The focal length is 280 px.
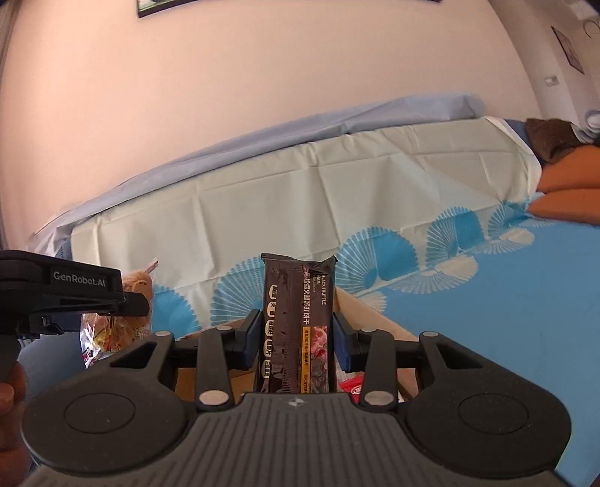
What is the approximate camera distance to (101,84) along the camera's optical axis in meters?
0.69

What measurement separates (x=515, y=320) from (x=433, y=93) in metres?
0.99

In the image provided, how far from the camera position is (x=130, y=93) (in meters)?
0.73

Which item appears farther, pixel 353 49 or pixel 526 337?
pixel 353 49

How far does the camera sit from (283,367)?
0.11m

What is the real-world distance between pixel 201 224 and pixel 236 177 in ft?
0.50

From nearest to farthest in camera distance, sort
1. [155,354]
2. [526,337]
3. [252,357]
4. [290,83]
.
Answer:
[155,354] → [252,357] → [526,337] → [290,83]

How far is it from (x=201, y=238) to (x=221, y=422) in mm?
665

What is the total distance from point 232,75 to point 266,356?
38.03 inches

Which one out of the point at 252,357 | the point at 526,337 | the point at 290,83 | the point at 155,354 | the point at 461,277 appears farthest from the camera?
the point at 290,83

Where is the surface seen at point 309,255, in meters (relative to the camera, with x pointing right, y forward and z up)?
(0.029, 0.709, -0.011)

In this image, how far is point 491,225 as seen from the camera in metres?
0.82

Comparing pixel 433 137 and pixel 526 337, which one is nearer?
pixel 526 337

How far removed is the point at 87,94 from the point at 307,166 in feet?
2.85

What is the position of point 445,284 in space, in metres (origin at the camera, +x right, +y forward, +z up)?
(0.369, 0.626, -0.082)

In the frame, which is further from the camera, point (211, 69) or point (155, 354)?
point (211, 69)

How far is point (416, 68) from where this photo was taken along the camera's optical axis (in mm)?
934

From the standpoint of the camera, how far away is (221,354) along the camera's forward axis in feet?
0.25

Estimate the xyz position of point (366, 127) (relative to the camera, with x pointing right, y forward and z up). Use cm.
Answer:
(21.8, 80.0, 39.1)

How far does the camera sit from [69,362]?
17.72 inches

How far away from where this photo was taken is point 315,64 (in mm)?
851

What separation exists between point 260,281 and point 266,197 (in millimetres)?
213

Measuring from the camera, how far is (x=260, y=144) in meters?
0.74
